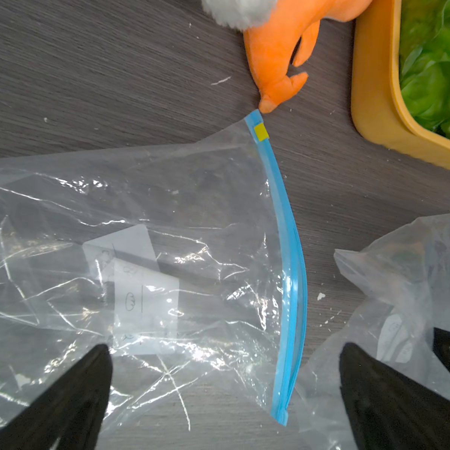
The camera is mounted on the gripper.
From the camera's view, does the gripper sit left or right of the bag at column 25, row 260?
right
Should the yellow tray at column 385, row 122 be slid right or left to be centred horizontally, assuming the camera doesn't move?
left
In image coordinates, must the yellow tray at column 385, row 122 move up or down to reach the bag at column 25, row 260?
down
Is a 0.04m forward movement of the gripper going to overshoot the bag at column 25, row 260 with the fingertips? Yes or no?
No.
